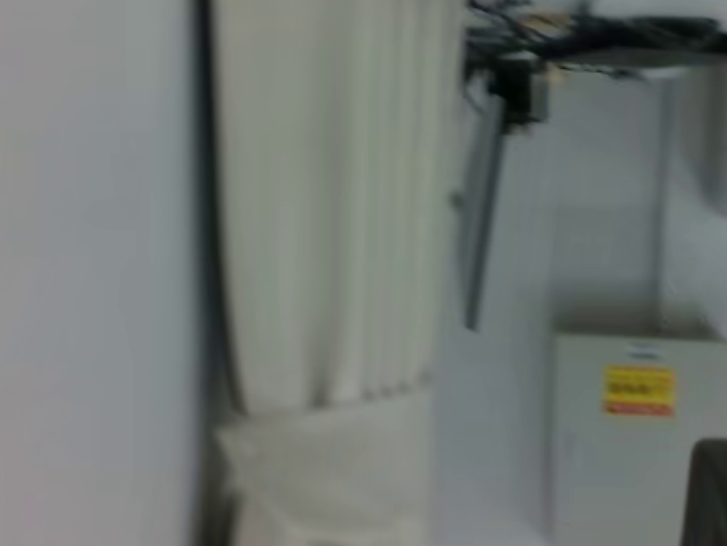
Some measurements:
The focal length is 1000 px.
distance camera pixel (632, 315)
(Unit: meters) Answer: 3.24
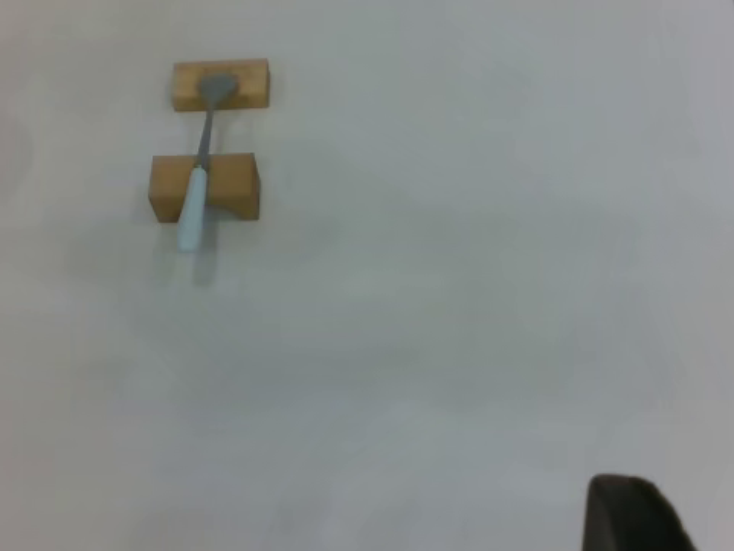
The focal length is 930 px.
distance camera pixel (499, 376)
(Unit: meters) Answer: 0.50
